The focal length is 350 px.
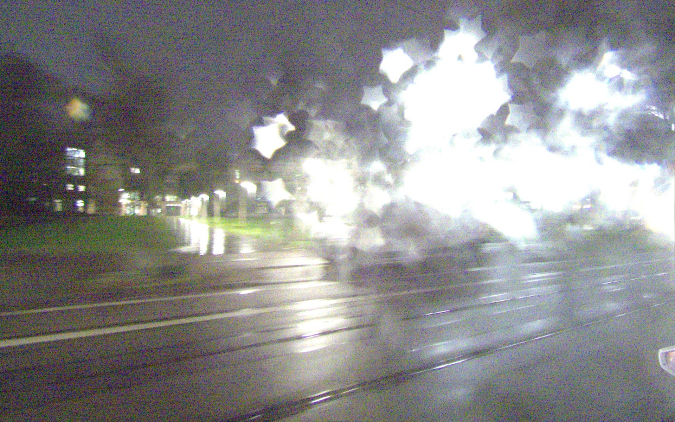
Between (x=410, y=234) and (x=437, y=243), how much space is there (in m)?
1.14

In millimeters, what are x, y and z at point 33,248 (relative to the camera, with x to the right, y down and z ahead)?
(-10052, 1103, 11337)

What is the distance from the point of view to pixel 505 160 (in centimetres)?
1752

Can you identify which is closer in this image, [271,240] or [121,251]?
[121,251]

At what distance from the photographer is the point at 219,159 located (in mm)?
32002

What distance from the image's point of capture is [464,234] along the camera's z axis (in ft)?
38.4

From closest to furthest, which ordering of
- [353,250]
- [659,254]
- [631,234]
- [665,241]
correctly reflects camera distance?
[353,250] → [659,254] → [631,234] → [665,241]

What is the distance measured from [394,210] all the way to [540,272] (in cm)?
419

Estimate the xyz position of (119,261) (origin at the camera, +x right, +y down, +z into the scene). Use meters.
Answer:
(-6.43, 1.35, 10.06)

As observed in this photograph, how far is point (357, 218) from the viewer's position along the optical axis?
9746mm

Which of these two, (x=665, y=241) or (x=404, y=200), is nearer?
(x=404, y=200)

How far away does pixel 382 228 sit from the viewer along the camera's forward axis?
10033 mm

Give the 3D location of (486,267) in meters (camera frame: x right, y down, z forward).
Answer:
(4.26, 1.50, 10.05)

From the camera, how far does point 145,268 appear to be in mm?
8503

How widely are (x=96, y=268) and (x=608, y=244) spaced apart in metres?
20.9

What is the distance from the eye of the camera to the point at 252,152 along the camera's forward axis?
2173 centimetres

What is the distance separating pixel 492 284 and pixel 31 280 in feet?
31.9

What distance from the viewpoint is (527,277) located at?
27.5 ft

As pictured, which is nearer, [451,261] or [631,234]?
[451,261]

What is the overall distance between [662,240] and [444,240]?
1819 cm

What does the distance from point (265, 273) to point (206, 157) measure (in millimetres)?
31739

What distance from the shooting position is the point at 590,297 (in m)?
6.38

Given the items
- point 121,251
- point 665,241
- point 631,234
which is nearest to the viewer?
point 121,251
